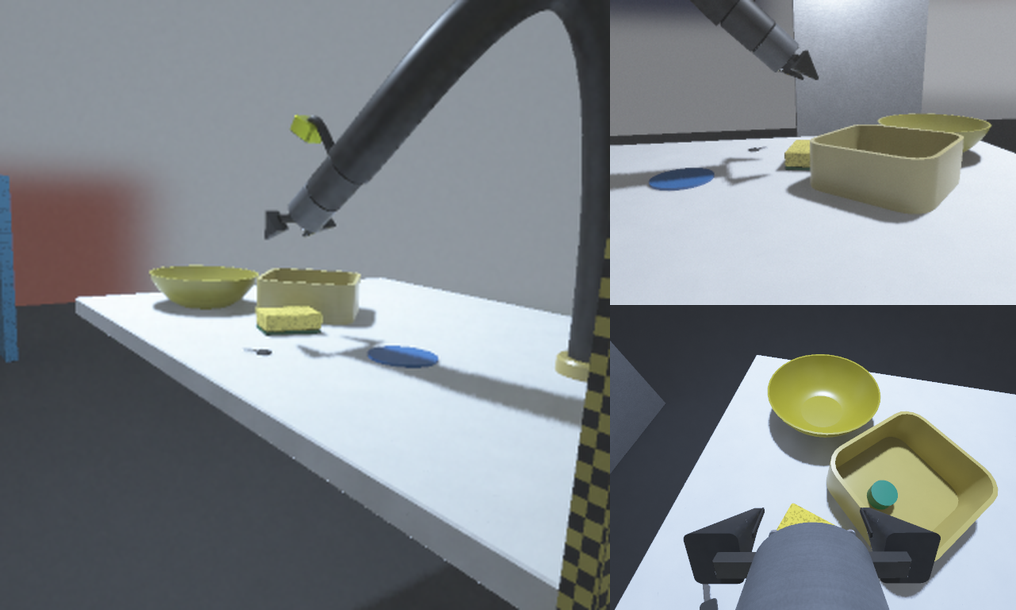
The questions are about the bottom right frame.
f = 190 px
From the viewpoint of this shot, is the bin at column 917, row 474 under 9 inches away? (Y/N) Answer: N
Please report the distance between the lens and the key at column 708, row 599. Answer: Approximately 8.5 inches.
How far does the cylinder at column 882, row 494 lie from the point of view of this shot? Answer: Maybe 10.3 inches.
I need the actual distance from the key at column 708, row 599 to the bin at column 917, row 474, not the on-screen one. Answer: Close to 13.2 inches.
What is the depth value of the bowl at column 823, row 394? Answer: I'd estimate 15.0 inches.
